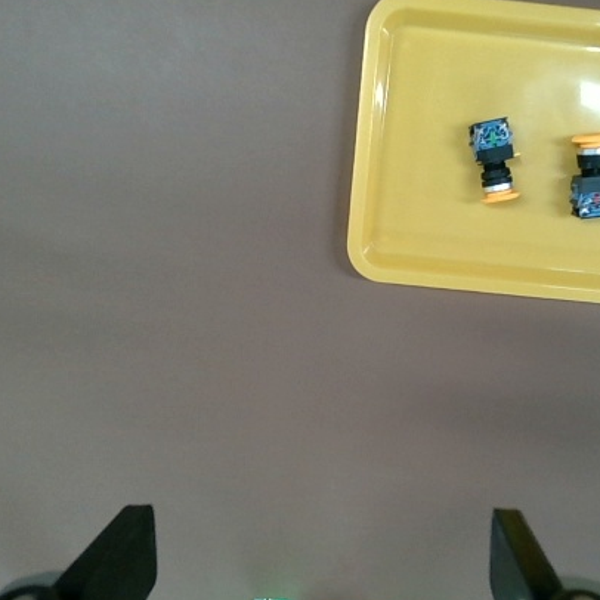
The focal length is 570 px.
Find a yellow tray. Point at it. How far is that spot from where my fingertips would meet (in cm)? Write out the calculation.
Where the fingertips would meet: pixel (328, 522), depth ≈ 16.4 cm
Yellow tray: pixel (436, 105), depth ≈ 55.1 cm
Forward = object depth − fingertip depth = 55.1 − 16.4 = 38.7 cm
Right of the fingertips ≈ 7.9 cm
Down from the fingertips ≈ -26.1 cm
Straight-line distance = √(forward² + right² + down²) = √(38.7² + 7.9² + (-26.1)²) = 47.3 cm
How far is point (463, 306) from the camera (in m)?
0.603
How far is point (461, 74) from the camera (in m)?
0.543
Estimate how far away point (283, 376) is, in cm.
62.6
